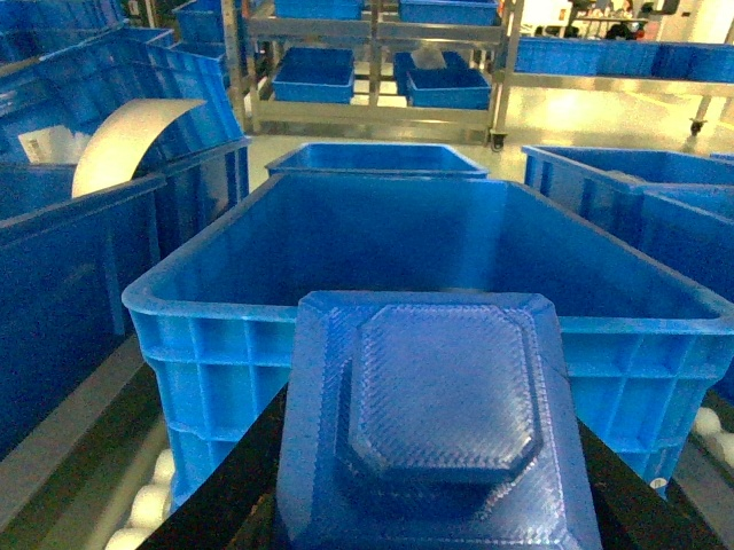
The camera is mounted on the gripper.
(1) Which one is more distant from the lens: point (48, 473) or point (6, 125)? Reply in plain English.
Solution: Point (6, 125), by depth.
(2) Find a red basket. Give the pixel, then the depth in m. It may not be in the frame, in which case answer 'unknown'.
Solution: unknown
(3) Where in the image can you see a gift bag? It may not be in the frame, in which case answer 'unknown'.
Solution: unknown
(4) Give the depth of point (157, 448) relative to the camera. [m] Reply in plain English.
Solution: 0.381 meters or so.
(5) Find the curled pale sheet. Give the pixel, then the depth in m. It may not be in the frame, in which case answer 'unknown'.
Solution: (127, 136), 0.545 meters
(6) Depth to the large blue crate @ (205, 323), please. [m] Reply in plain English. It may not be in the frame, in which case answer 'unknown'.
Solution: 0.218 meters or so.
